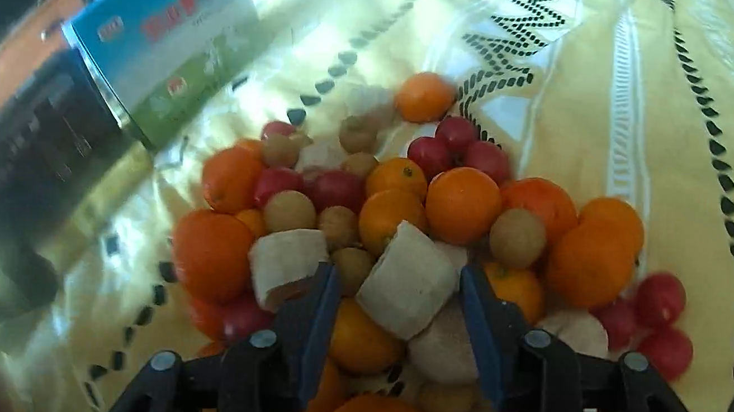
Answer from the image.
[INFO] the large orange at <462, 208> grasp width: 3.3 cm
